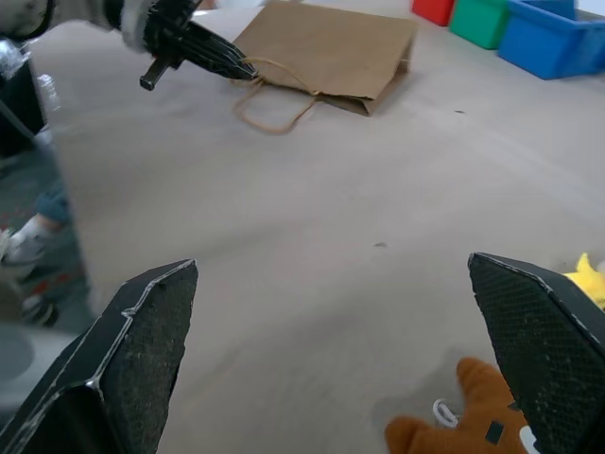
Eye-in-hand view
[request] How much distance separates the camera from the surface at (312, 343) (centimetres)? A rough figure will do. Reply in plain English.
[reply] 19 cm or so.
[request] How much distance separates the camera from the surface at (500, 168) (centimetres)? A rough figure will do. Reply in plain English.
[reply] 31 cm or so.
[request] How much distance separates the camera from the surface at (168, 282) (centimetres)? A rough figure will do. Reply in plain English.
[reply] 8 cm or so.
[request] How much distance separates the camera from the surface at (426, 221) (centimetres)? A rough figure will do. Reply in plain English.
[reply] 26 cm or so.
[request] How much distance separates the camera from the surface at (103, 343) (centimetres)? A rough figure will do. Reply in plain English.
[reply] 6 cm or so.
